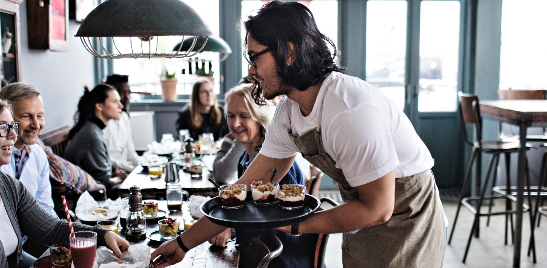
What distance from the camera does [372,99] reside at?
133 cm

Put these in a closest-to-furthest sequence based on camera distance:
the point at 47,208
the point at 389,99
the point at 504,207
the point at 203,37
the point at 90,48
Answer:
the point at 389,99 < the point at 90,48 < the point at 47,208 < the point at 203,37 < the point at 504,207

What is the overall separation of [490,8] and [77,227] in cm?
468

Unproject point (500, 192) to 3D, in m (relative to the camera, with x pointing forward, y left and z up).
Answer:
(4.32, -1.96, -0.51)

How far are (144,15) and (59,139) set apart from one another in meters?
2.97

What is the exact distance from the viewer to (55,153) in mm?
4160

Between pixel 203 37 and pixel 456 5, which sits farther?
pixel 456 5

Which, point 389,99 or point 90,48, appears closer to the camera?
point 389,99

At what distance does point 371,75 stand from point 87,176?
3.72 metres

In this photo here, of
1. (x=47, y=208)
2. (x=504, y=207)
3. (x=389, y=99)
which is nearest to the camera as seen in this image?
(x=389, y=99)

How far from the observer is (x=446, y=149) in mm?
5913

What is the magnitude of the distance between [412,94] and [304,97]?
15.2ft

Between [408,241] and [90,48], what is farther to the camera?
[90,48]

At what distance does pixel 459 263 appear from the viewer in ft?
12.2

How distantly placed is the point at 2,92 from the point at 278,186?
5.60 ft

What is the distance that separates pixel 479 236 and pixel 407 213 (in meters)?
3.12

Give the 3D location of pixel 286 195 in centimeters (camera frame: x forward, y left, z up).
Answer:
(152, -4, -19)

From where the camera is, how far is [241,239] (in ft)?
6.48

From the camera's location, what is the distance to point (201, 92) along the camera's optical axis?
16.0 ft

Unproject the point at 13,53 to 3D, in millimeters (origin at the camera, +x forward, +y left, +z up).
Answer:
(2756, 1445, 449)

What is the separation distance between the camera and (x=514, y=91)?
487 cm

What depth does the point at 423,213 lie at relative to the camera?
1595mm

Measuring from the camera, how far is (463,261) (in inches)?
147
